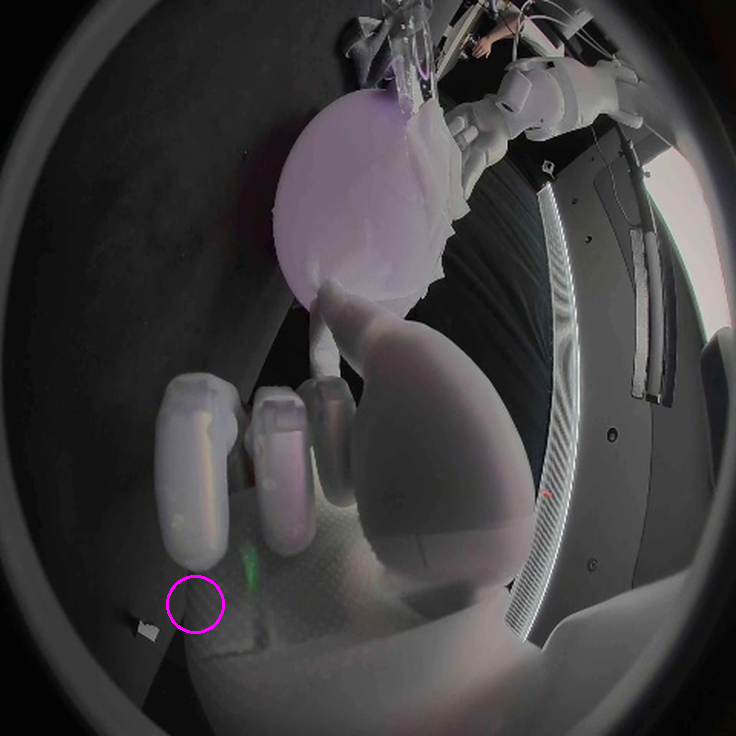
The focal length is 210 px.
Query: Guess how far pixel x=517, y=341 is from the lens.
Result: 93.4 cm
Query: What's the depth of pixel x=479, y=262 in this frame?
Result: 89.6 cm
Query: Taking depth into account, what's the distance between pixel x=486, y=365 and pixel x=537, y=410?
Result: 52.0 cm
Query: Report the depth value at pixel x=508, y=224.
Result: 102.0 cm
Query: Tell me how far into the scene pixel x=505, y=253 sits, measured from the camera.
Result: 97.2 cm
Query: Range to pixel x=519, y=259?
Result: 101.1 cm
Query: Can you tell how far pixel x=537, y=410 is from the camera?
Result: 95.4 cm
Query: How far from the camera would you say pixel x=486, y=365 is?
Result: 85.4 cm
